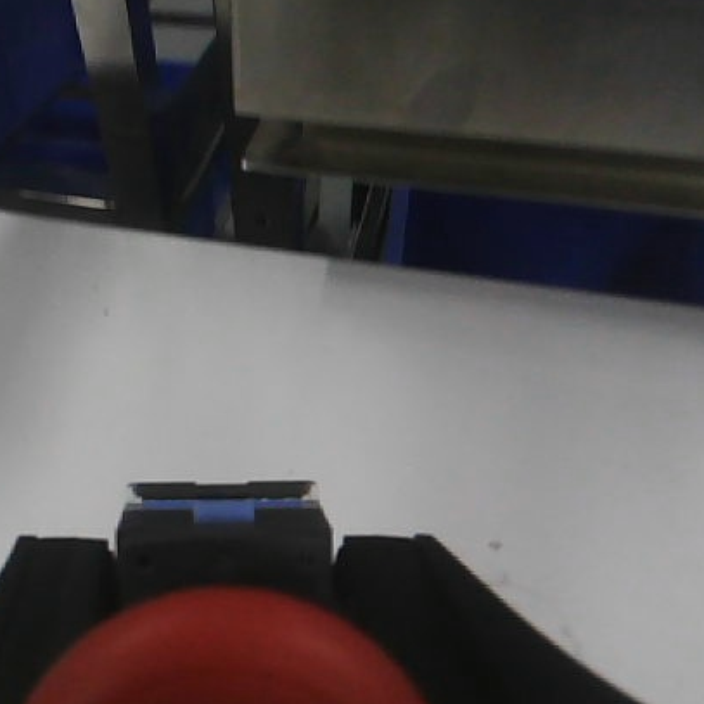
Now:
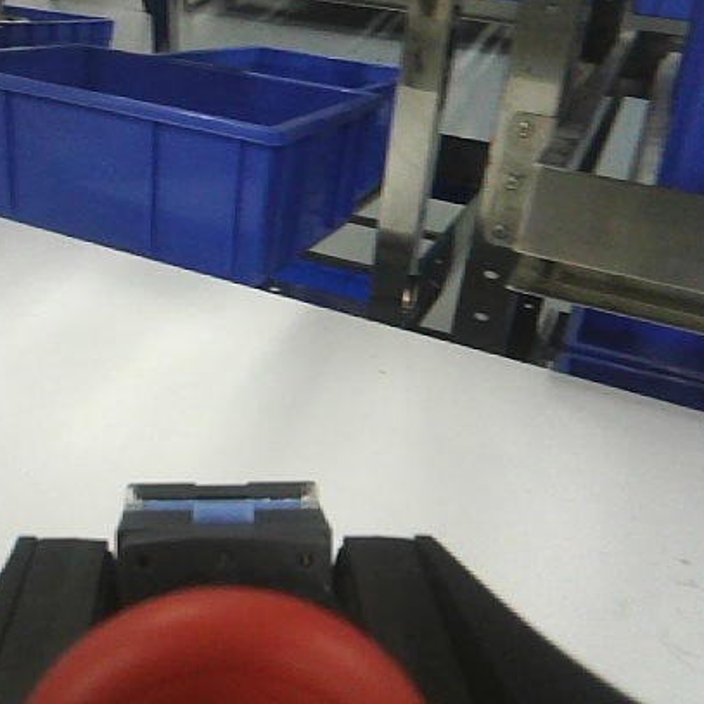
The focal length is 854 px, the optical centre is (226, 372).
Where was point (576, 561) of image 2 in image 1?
hidden
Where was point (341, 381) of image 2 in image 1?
[50, 329]
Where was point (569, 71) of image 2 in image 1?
out of view
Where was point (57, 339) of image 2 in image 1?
out of view
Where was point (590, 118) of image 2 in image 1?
out of view
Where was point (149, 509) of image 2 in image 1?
on the gripper
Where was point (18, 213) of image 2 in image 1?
out of view
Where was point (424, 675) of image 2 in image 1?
on the gripper
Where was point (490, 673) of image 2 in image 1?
on the gripper
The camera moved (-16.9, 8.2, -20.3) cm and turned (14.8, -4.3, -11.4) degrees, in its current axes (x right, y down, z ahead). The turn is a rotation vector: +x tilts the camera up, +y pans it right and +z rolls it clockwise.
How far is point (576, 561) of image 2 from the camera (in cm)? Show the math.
In image 1: hidden, so can't triangulate
Depth ~ 56.8 cm
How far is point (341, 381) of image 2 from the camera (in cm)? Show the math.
In image 1: (50, 329)
Lens distortion: small
Corrected for the turn = (50, 329) rotated by (-14.8, 4.3, 11.4) degrees = (104, 522)
Parallax in x = 104 - 341 = -237 px
Pixels from centre = 104 - 226 = -122 px
Depth = (focal length * move right - pixels from centre * move ahead) / parallax = (854 * (-16.9) - (-122) * (-20.3)) / (-237) = (-14432.6 - 2476.6) / (-237) = -16909.2 / (-237) = 71.3 cm
